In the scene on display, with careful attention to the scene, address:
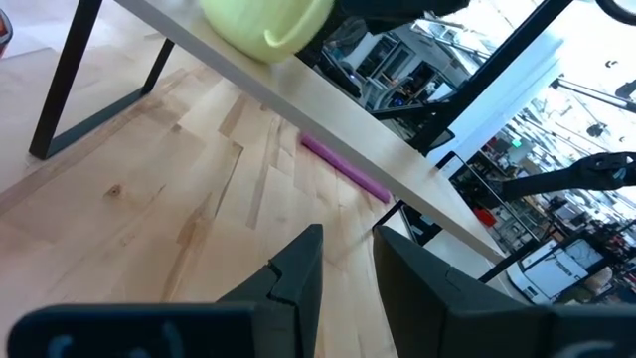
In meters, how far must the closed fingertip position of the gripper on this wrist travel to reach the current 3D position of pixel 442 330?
0.052

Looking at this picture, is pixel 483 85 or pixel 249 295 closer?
pixel 249 295

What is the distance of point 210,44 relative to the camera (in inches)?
9.07

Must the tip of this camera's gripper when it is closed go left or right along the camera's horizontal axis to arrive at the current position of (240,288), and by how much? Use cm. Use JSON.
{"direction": "left", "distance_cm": 2.6}

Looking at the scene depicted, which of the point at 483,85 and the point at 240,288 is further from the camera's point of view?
the point at 483,85

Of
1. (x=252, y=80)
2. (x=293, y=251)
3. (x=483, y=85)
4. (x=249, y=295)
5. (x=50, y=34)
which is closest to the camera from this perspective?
(x=249, y=295)

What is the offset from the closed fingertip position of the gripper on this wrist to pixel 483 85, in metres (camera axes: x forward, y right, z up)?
(0.561, 0.332, 0.222)

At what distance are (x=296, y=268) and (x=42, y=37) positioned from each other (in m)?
0.439

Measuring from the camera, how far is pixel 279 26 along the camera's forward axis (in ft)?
0.839

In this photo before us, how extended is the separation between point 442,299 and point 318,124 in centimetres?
22.3

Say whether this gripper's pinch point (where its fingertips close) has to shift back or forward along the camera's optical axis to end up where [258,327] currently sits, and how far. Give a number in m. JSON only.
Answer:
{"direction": "back", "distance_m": 0.073}

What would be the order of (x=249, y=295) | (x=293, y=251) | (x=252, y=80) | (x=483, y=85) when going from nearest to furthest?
1. (x=249, y=295)
2. (x=293, y=251)
3. (x=252, y=80)
4. (x=483, y=85)

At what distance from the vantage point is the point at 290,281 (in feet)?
0.219

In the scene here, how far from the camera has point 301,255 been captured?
0.081 m

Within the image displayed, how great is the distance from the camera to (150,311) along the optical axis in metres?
0.035

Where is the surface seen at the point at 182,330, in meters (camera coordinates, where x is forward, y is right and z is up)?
(0.035, -0.015, -0.017)

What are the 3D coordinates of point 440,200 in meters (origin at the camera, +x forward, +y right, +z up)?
(0.421, 0.157, -0.024)

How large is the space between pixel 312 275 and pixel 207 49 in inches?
8.14

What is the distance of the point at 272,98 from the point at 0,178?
0.194 m

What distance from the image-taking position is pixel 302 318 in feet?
0.215

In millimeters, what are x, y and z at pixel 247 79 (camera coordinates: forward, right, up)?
(241, -54, 77)

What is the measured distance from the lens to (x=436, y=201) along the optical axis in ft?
1.315

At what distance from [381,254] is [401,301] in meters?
0.018

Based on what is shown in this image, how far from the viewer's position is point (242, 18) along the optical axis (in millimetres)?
247

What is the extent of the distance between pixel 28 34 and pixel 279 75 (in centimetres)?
27.5

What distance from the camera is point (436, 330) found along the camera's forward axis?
0.203 feet

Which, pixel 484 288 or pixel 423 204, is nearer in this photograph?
pixel 484 288
